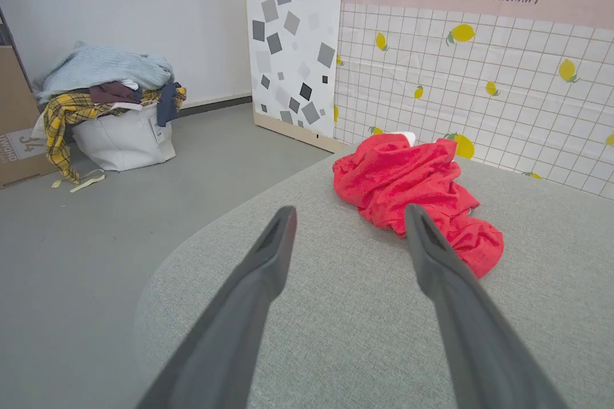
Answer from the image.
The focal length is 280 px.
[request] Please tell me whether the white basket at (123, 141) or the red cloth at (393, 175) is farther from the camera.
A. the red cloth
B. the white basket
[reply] B
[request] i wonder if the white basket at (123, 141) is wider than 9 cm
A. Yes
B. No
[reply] A
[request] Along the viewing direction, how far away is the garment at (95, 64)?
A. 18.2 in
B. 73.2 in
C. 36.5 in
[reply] C
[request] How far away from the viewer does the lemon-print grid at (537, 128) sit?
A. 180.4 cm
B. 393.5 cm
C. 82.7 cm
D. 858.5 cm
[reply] C
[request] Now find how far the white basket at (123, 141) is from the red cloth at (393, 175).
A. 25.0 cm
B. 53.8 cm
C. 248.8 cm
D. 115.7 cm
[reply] D
